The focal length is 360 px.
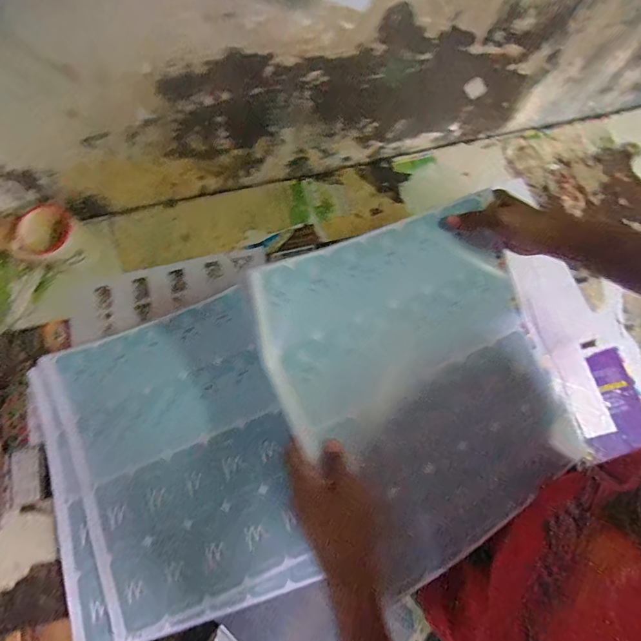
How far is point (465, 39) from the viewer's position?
19.79 inches

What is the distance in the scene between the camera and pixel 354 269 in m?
0.466

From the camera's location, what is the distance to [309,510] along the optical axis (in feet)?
1.186

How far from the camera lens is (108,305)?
0.603 m

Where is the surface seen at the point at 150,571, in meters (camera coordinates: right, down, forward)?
(-0.226, 0.334, 0.481)

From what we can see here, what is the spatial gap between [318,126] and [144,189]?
30.9 centimetres

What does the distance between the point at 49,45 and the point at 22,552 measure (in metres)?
0.658

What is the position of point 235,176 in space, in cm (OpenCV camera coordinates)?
(-15.1, -25.6, 64.3)

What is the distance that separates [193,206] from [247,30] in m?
0.302

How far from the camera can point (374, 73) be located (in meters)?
0.517

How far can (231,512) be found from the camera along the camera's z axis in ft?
1.632

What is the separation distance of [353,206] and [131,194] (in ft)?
1.258

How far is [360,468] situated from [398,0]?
0.548 metres

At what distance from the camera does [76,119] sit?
0.477 m

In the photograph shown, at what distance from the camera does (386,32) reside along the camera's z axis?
1.521 feet

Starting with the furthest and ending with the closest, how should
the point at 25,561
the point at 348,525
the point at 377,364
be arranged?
the point at 25,561 → the point at 377,364 → the point at 348,525

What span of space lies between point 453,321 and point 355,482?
24.4 cm

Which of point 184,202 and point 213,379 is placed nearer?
point 213,379

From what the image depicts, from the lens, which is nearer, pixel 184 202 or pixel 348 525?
pixel 348 525

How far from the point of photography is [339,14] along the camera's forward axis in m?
0.429

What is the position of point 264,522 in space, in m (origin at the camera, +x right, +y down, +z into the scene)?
(-0.077, 0.276, 0.497)

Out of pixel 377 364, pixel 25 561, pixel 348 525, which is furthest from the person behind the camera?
pixel 25 561

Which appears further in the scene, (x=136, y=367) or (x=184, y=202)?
(x=184, y=202)
